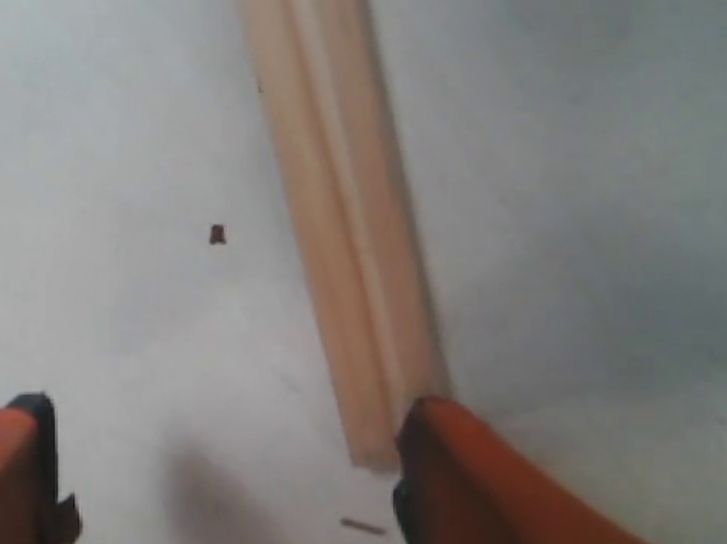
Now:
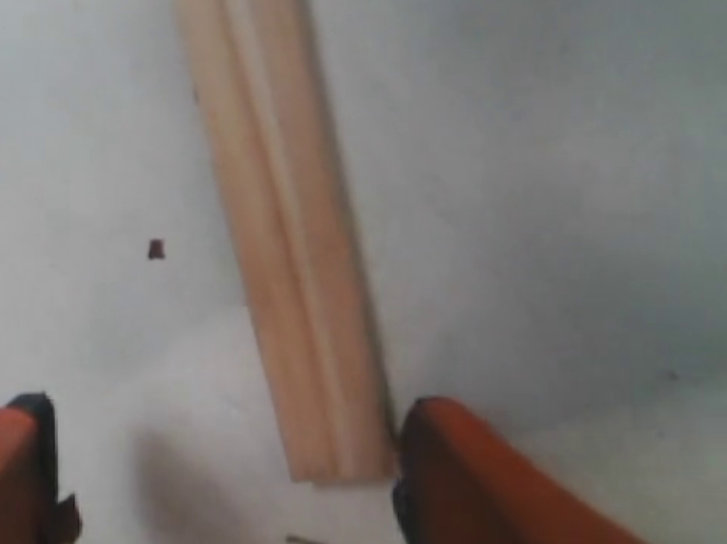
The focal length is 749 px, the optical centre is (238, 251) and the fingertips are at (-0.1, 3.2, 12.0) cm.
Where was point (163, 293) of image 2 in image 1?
[225, 277]
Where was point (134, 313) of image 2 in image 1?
[195, 297]
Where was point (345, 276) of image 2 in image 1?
[403, 255]
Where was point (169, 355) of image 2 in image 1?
[228, 338]
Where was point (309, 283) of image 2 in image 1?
[368, 262]
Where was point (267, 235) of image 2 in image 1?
[327, 216]
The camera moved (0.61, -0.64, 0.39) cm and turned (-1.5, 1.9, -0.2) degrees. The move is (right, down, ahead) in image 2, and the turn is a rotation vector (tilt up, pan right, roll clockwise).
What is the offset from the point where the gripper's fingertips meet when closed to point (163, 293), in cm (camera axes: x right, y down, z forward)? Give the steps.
In image 1: (225, 277)
Lens distortion: small
Without the rotation = (225, 277) rotated by (1.5, -1.9, 0.2) degrees = (200, 257)
Disparity in x = 200 − 163 = 37 px
Pixels from centre = 200 − 238 = -38 px
Depth = (focal length × move right − pixels from centre × move ahead) ÷ disparity = (749 × 0.61 − (-38) × 0.39) ÷ 37 = (456.89 − (-14.82)) ÷ 37 = 471.71 ÷ 37 = 12.7 cm
Right of the camera = (x − centre x) × depth ÷ focal length = (163 − 238) × 12.7 ÷ 749 = -1.3 cm
Down from the camera = (y − centre y) × depth ÷ focal length = (293 − 251) × 12.7 ÷ 749 = 0.7 cm
Offset = (right, down, depth) − fingertips = (-1.3, 0.7, 12.7) − (-0.1, 3.2, 12.0) = (-1.2, -2.5, 0.7) cm
Between the fingers? no
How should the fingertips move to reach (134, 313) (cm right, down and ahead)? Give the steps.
In image 1: (195, 297)
Lens distortion: small
Without the rotation = (195, 297) rotated by (1.5, -1.9, 0.2) degrees = (170, 277)
Disparity in x = 170 − 134 = 36 px
Pixels from centre = 170 − 238 = -68 px
Depth = (focal length × move right − pixels from centre × move ahead) ÷ disparity = (749 × 0.61 − (-68) × 0.39) ÷ 36 = (456.89 − (-26.52)) ÷ 36 = 483.41 ÷ 36 = 13.4 cm
Right of the camera = (x − centre x) × depth ÷ focal length = (134 − 238) × 13.4 ÷ 749 = -1.9 cm
Down from the camera = (y − centre y) × depth ÷ focal length = (313 − 251) × 13.4 ÷ 749 = 1.1 cm
Offset = (right, down, depth) − fingertips = (-1.9, 1.1, 13.4) − (-0.1, 3.2, 12.0) = (-1.8, -2.1, 1.4) cm
Between the fingers? no
